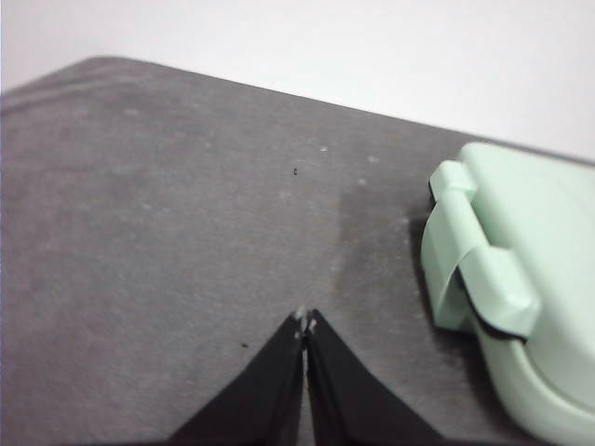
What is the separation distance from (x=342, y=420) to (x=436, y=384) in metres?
0.218

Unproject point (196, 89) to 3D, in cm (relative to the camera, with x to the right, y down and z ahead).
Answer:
(-15.1, -19.8, 63.4)

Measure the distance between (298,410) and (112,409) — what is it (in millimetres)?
148

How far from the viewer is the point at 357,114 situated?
2.231ft

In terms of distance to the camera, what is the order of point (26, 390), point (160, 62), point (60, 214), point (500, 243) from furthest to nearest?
point (160, 62) → point (60, 214) → point (500, 243) → point (26, 390)

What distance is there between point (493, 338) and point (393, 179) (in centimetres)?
29.3

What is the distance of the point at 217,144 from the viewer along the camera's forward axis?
1.608 feet

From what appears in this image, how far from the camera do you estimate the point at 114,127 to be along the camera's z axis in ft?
1.566

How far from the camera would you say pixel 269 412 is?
2.90 inches

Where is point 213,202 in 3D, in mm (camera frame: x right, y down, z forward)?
(-76, -19, 387)

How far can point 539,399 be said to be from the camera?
207 mm

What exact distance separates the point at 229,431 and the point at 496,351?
0.696 feet

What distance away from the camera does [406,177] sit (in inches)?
20.13

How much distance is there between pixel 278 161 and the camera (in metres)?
0.482

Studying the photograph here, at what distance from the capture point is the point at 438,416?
245 mm

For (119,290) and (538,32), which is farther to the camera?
(538,32)

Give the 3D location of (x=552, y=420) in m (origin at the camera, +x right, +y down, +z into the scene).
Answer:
(0.127, 0.099, 0.209)

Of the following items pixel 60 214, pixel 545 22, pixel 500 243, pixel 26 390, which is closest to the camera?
pixel 26 390

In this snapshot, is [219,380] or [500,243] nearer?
[219,380]

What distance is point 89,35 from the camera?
26.61 inches

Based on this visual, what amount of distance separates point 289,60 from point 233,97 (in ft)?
0.369

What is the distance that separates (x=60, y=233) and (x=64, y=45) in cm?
51.4
